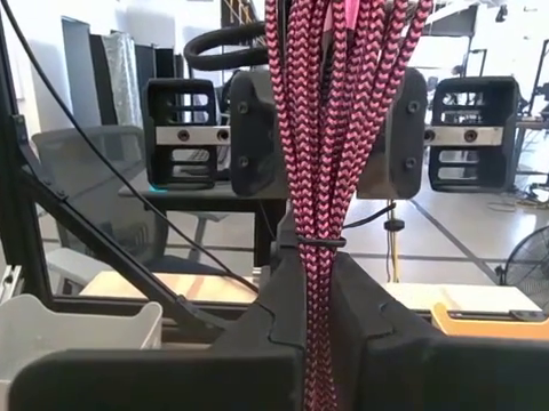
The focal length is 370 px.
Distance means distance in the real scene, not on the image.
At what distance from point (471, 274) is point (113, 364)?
9.172 feet

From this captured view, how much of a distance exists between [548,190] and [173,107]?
14.668ft

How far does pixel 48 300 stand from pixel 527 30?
5401 mm

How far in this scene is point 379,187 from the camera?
0.178 meters

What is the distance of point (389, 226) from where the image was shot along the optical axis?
1.113m

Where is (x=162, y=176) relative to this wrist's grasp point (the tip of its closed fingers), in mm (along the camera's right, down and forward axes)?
(-72, -35, 97)

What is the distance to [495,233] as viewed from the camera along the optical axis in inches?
123.70

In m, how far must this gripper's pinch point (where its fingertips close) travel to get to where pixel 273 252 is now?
0.374

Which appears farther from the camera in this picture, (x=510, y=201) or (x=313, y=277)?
(x=510, y=201)

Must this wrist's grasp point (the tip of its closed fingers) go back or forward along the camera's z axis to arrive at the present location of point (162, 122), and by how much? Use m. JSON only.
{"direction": "forward", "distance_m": 0.096}

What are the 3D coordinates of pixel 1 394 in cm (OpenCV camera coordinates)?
(-24.3, 16.9, 32.5)

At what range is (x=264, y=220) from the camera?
1004 millimetres

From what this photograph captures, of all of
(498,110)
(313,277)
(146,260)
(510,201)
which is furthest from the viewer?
(510,201)

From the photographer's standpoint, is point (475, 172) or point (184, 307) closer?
point (475, 172)

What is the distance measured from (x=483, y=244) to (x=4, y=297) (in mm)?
3162

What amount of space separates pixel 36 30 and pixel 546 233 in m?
4.774

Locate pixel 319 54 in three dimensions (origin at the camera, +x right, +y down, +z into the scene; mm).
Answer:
(11, -38, 93)

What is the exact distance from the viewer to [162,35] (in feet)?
16.383

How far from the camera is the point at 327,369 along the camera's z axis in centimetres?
9.7

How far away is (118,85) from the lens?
4.733 metres

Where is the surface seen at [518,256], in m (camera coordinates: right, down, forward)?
(1.248, 0.260, 1.875)

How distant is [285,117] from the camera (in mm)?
97

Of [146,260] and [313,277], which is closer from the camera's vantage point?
[313,277]

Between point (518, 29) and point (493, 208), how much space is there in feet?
7.272

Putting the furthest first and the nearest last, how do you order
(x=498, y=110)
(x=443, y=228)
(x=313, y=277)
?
1. (x=443, y=228)
2. (x=498, y=110)
3. (x=313, y=277)

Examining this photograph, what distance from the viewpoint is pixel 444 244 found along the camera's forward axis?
290.9cm

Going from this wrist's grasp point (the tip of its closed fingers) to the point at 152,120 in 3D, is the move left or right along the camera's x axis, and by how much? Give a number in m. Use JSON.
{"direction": "left", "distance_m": 0.077}
